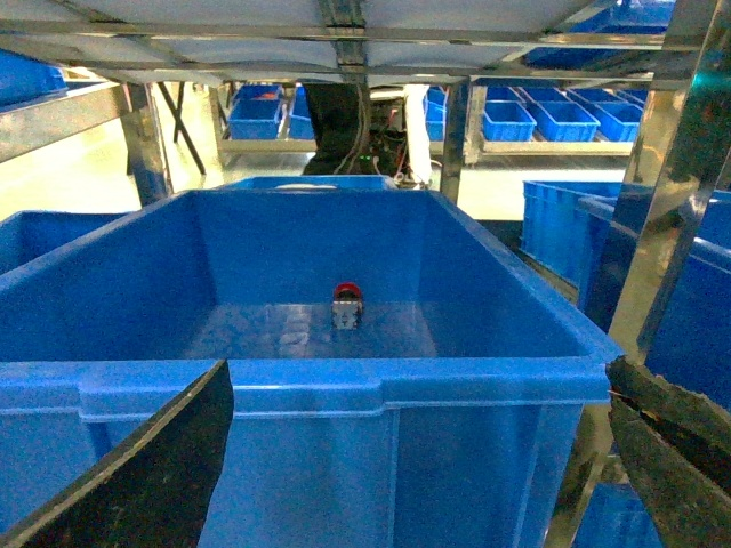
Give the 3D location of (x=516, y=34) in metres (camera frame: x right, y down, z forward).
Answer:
(0.141, -0.249, 0.461)

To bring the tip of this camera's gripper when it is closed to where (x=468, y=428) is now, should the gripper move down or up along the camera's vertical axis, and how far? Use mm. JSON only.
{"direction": "down", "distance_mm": 45}

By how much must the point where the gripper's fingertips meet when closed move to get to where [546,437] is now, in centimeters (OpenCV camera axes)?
(7.2, 5.1, 11.8)

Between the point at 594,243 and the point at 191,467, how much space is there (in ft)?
2.120

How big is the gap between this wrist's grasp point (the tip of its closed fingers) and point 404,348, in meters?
0.470

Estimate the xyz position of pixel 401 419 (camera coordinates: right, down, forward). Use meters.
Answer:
(0.011, 0.061, 0.206)

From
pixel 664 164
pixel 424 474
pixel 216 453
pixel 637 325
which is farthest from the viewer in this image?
pixel 637 325

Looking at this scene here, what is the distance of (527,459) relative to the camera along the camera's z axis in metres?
0.222

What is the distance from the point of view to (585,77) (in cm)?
77.0

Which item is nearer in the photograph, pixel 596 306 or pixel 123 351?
pixel 596 306

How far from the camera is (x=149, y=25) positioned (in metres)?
0.443

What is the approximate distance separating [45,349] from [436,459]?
274mm

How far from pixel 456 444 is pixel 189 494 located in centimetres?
15.7

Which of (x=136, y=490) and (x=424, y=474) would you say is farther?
(x=424, y=474)

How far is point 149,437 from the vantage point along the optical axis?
0.078 meters

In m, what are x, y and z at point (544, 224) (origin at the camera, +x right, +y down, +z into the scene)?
(0.347, -0.122, 0.952)

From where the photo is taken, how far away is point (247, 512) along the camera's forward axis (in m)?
0.223

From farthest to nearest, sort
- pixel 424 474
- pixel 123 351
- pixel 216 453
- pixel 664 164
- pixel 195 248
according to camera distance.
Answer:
1. pixel 195 248
2. pixel 123 351
3. pixel 664 164
4. pixel 424 474
5. pixel 216 453

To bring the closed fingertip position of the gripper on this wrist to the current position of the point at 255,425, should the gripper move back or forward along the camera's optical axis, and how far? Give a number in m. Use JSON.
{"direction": "forward", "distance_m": 0.099}

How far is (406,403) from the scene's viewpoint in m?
0.196

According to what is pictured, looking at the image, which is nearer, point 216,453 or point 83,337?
point 216,453

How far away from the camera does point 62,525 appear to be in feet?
0.205

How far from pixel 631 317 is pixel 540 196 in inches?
26.63

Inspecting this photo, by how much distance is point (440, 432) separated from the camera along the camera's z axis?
0.696ft

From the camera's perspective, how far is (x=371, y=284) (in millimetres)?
671

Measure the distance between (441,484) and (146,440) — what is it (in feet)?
0.599

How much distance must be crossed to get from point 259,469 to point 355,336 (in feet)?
1.261
